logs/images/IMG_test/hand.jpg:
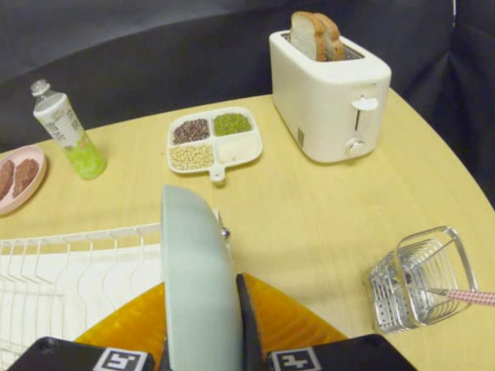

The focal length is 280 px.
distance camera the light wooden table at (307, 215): The light wooden table at (307, 215) is at a depth of 36.9cm.
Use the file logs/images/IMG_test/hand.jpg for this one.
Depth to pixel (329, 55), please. As far as I can tell, pixel (329, 55) is 33.9cm from the camera.
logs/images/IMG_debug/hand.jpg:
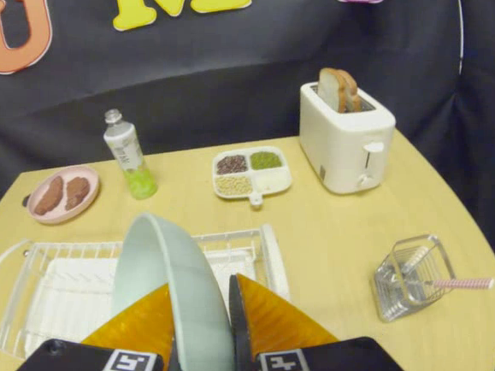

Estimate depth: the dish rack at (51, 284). The depth of the dish rack at (51, 284) is 35.8cm.
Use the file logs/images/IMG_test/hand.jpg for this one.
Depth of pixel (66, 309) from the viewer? In camera coordinates, pixel (66, 309) has a depth of 26.5cm.
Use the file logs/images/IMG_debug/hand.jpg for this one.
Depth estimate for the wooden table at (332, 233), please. Seen from the camera, the wooden table at (332, 233) lies at a depth of 44.7cm.
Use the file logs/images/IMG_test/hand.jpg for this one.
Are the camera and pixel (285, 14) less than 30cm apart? No
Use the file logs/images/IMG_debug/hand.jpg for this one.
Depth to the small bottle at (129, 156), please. The small bottle at (129, 156) sits 48.6cm from the camera.
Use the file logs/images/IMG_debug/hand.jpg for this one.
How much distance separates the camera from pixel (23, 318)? From the lens, pixel (23, 318) is about 28.7cm away.
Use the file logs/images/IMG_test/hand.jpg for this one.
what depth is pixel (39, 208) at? Pixel (39, 208) appears at a camera distance of 40.5cm.
